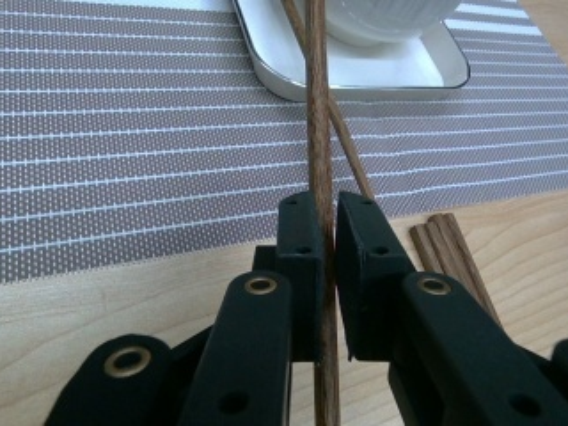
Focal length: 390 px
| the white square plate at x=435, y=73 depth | 263 mm. |
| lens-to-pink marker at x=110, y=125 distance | Pink marker not visible. |
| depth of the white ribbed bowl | 210 mm. |
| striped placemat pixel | x=93, y=134 |
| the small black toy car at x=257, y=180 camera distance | Not in the image. |
